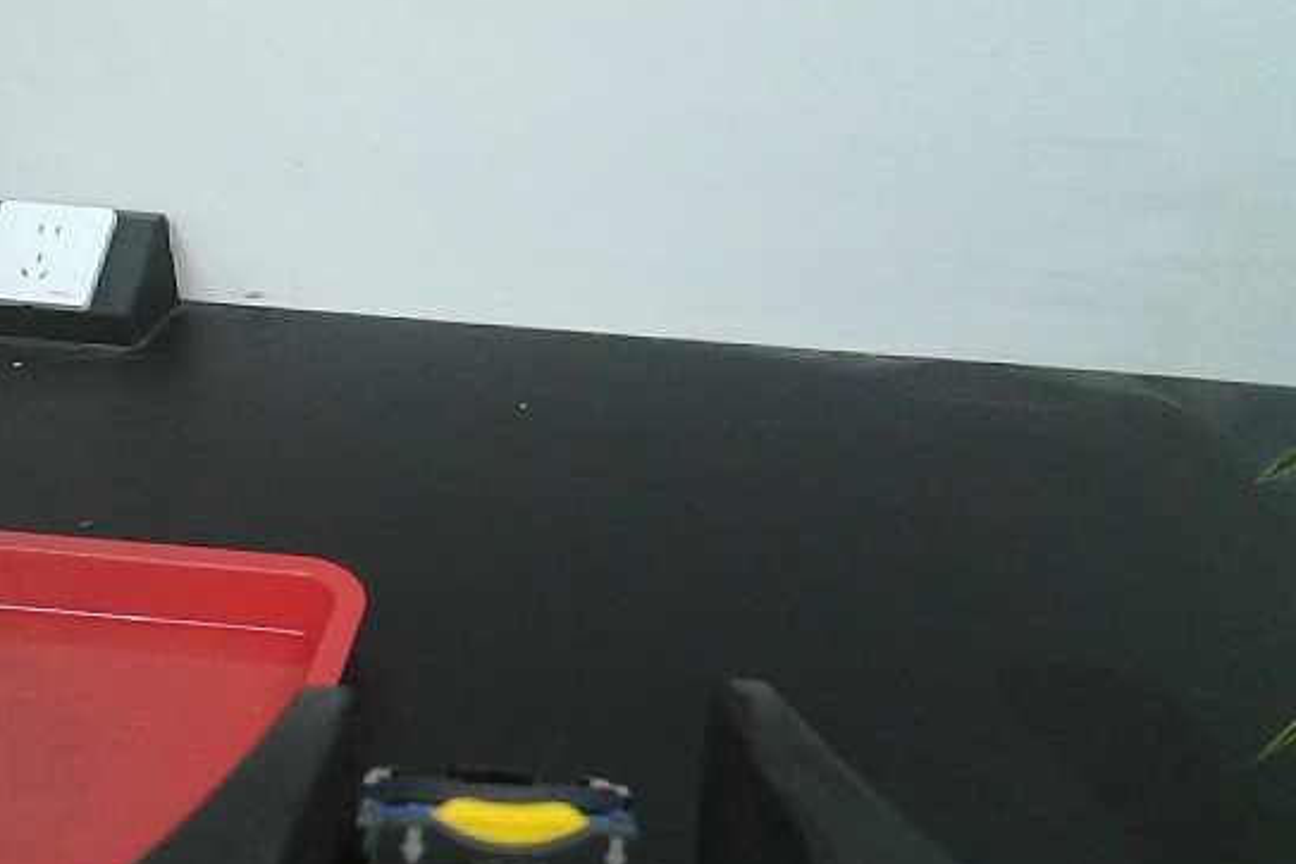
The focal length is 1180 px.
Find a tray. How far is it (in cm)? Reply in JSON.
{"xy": [3, 707], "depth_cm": 52.3}
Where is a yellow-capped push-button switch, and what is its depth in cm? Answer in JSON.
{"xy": [502, 824], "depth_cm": 10.7}
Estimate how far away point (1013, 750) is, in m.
0.529
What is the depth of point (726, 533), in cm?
66.9
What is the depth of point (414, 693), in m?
0.543
